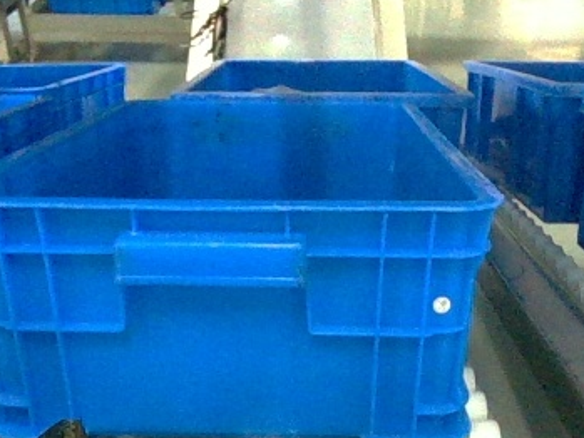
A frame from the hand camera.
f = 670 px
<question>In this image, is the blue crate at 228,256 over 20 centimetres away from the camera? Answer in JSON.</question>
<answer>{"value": true}</answer>
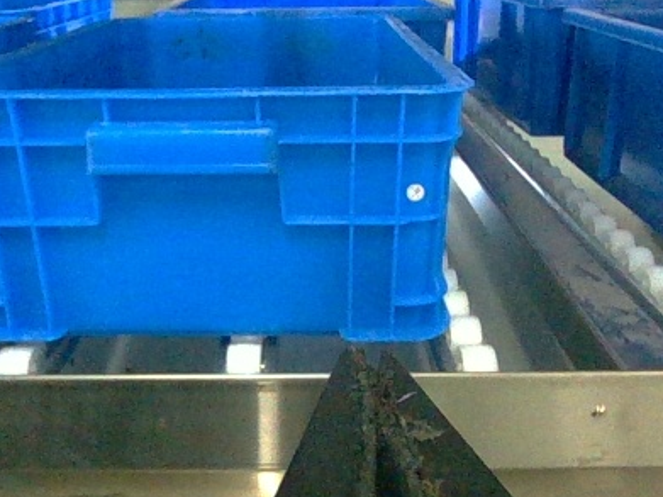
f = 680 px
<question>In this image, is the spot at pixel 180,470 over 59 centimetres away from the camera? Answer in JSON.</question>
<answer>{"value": false}</answer>
